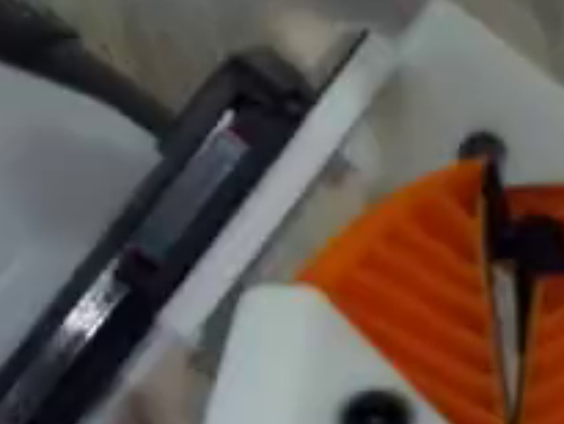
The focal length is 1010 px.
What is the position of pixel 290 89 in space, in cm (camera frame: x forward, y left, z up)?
(20.2, -0.2, 2.4)

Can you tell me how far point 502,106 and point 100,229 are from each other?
0.270 feet

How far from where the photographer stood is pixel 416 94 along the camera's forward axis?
8.10 inches

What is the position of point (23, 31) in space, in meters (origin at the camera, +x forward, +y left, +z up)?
(0.212, 0.050, 0.036)

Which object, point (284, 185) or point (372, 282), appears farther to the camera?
point (284, 185)

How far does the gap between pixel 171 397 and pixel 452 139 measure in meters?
0.246

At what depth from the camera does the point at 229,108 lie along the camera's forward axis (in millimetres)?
195

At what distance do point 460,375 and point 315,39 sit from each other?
25.9cm

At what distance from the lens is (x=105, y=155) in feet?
0.631

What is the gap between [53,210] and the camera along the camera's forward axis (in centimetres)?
19.0

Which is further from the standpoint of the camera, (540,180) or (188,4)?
(188,4)

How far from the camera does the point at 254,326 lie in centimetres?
14.5

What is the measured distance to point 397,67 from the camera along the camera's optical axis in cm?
20.1

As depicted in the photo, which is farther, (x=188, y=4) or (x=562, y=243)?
(x=188, y=4)

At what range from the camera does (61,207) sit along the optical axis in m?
0.192

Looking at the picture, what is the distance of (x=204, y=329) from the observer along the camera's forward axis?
0.214m

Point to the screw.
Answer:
(537, 249)

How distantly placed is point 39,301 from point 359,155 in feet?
0.217
